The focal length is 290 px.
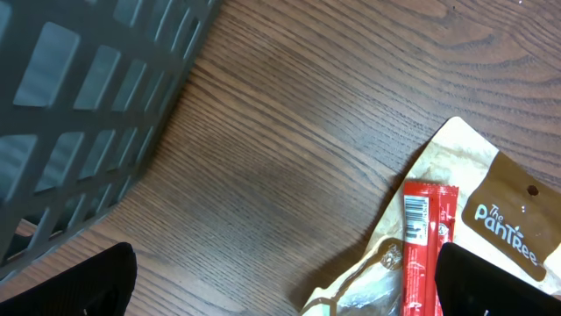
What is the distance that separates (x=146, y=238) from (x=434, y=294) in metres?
0.227

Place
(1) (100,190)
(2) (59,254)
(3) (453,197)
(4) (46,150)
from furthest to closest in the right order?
(2) (59,254) → (3) (453,197) → (1) (100,190) → (4) (46,150)

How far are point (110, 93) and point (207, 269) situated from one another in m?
0.171

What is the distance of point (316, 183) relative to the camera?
22.7 centimetres

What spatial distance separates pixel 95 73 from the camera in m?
0.106

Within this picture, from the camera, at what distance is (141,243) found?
243mm

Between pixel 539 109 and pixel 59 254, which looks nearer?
pixel 539 109

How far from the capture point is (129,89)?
13.5 centimetres

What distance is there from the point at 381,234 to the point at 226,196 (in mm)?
126

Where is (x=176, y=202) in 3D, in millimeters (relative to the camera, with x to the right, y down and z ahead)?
(-88, 36, 237)

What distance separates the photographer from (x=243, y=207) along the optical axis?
233 millimetres

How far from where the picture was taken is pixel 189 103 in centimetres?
22.9

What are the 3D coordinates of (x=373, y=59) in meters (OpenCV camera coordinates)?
(0.070, -0.075, 0.215)

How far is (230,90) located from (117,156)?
0.325 ft

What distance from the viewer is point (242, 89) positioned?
0.737 feet

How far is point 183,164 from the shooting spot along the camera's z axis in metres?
0.234

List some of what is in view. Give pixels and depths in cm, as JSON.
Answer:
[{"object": "pouch", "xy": [500, 197], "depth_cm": 20.1}]

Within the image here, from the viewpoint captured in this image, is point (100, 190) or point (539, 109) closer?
point (100, 190)
